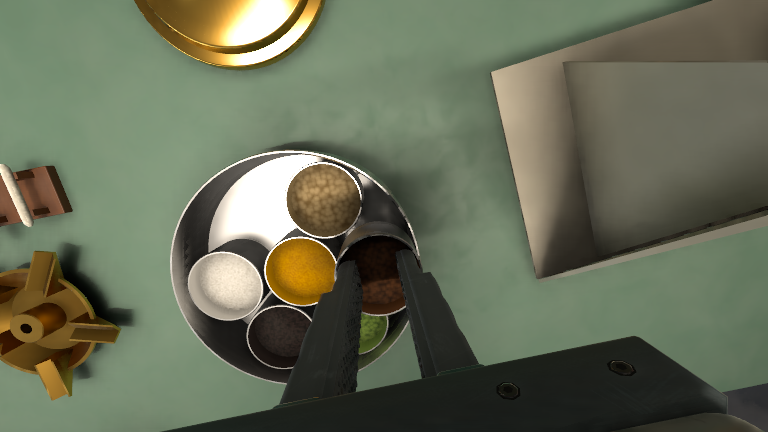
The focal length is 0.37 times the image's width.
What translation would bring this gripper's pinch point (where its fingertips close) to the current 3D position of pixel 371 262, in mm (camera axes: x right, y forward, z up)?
(-5, 4, 6)

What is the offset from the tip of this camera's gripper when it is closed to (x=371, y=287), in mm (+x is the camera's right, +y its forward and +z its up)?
(-5, 8, -12)

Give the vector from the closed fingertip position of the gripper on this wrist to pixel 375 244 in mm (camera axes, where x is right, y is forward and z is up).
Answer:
(-2, 2, 18)

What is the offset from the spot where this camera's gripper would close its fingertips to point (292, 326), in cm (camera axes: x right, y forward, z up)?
(-7.4, 5.2, -5.6)

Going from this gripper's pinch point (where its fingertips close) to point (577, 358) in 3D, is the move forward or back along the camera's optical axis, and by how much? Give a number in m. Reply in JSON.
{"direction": "back", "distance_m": 0.137}

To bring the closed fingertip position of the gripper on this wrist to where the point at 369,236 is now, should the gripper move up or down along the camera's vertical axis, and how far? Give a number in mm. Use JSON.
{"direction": "up", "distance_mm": 25}

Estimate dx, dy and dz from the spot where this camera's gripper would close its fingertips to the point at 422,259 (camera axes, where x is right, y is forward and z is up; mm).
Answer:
(39, 76, -2)

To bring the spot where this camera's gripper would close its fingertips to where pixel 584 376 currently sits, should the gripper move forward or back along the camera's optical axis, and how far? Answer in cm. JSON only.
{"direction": "back", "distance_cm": 14.2}

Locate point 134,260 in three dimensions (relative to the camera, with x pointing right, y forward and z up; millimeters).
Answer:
(-223, 271, -40)

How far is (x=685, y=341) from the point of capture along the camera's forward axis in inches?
12.12

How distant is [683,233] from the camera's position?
0.925ft

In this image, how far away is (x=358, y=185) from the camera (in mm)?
224

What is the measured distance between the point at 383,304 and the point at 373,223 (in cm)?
5.8

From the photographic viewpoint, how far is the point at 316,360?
10.3 cm

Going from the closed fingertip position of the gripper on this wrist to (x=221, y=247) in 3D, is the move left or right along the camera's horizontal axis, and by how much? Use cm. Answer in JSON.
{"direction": "left", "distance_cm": 12.5}

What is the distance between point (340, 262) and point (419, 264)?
0.055 m

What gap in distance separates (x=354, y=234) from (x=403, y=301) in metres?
0.057

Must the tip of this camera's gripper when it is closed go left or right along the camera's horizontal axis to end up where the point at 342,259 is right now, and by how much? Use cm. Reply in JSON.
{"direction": "left", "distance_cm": 2.5}

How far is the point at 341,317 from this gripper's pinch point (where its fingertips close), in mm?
76

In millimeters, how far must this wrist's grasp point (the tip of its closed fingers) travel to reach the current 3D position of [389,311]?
28
